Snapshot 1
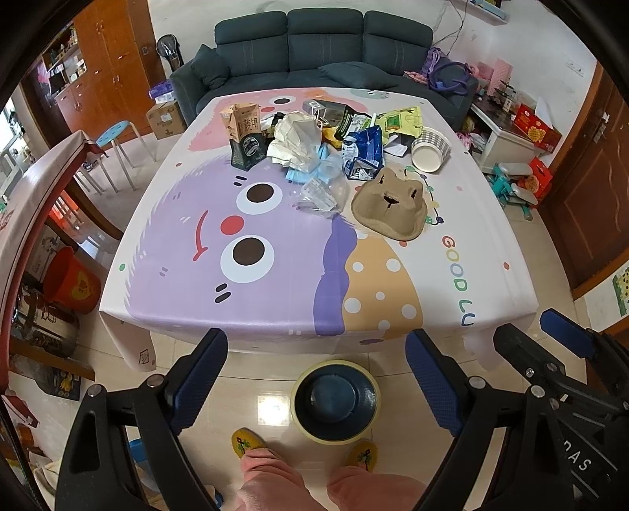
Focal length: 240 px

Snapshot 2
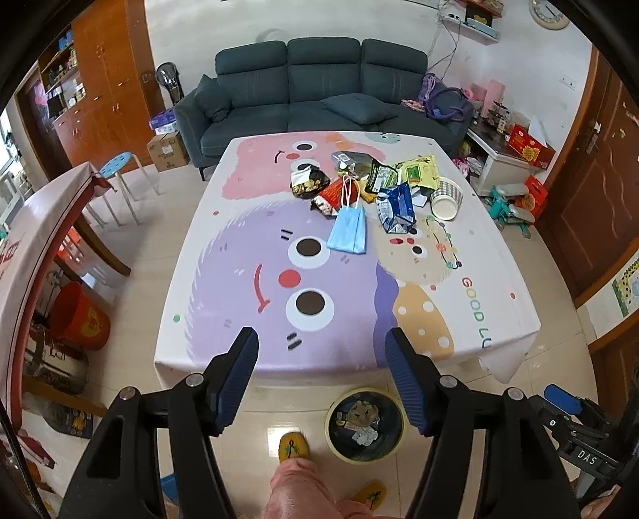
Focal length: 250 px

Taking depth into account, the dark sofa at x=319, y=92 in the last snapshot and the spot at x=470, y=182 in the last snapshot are 136.1 cm apart.
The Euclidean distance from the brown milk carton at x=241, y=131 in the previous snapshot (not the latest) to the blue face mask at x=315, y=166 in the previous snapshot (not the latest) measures 12.7 cm.
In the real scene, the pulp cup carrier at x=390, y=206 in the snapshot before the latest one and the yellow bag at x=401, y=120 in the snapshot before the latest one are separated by 23.4 cm, point to point.
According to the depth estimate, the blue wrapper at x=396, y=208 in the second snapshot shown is 42.4 cm from the camera.
